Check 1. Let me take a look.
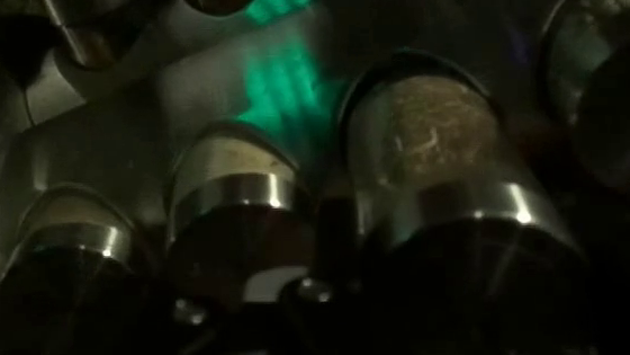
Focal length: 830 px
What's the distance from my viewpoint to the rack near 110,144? about 10.2 inches
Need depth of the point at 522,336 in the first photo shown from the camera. about 5.7 inches
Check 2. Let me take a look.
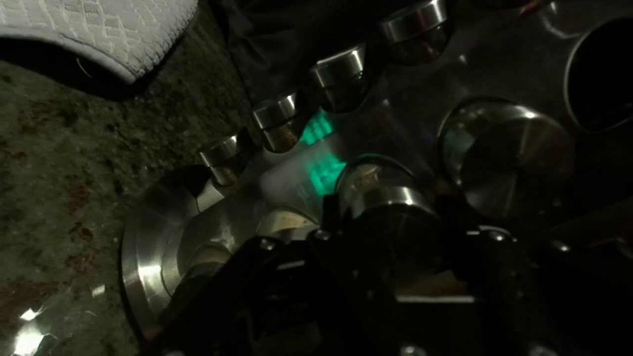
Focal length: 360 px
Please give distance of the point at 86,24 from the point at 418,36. about 10.2 inches
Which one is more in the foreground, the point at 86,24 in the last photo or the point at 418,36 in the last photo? the point at 418,36 in the last photo
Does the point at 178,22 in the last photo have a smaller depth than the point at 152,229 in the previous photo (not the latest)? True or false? false
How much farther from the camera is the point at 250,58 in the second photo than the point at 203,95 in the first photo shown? 13.2 inches
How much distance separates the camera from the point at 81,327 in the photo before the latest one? about 9.8 inches
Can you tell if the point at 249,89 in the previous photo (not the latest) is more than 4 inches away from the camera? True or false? true
